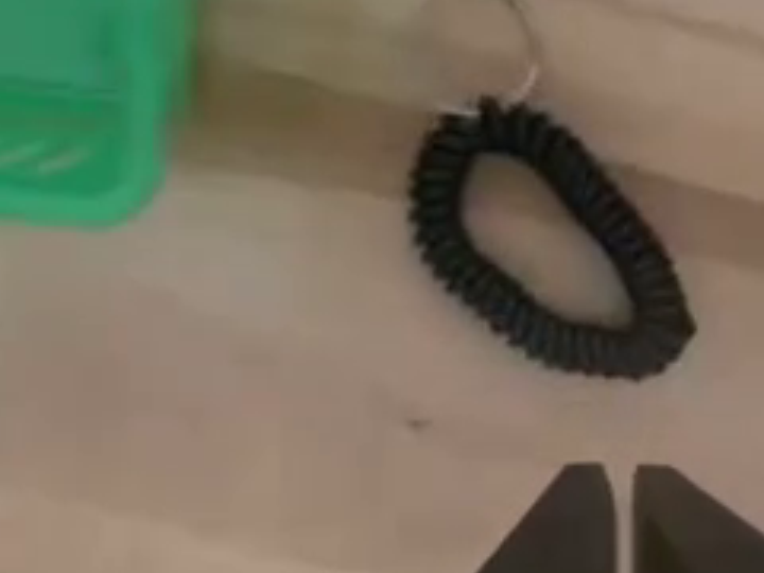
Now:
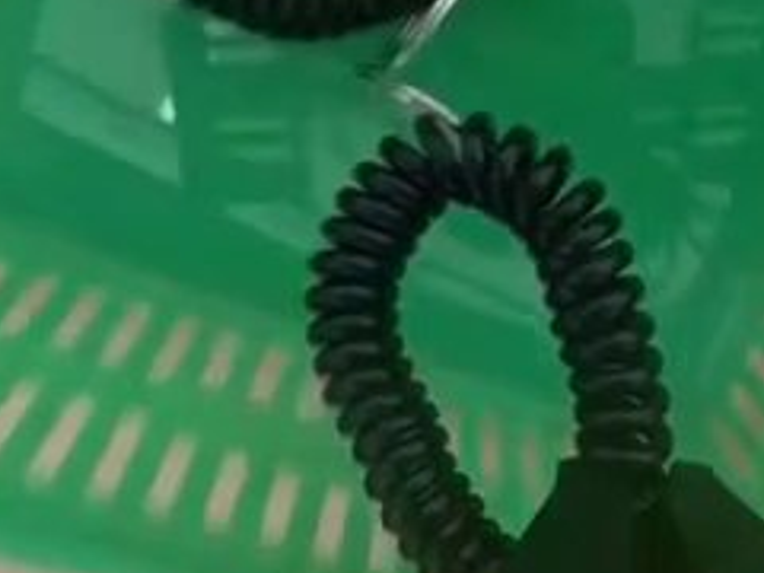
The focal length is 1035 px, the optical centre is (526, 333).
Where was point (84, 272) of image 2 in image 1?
out of view
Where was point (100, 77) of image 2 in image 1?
out of view
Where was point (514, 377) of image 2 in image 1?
[16, 86]
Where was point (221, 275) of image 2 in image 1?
out of view
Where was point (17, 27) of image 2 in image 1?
out of view
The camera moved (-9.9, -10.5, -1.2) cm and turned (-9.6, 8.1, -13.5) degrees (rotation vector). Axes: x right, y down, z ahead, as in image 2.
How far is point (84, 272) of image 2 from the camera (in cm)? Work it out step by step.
In image 1: out of view, so can't triangulate
Depth by eye ≈ 15.9 cm
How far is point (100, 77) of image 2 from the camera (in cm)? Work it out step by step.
In image 1: out of view, so can't triangulate
Depth by eye ≈ 14.9 cm
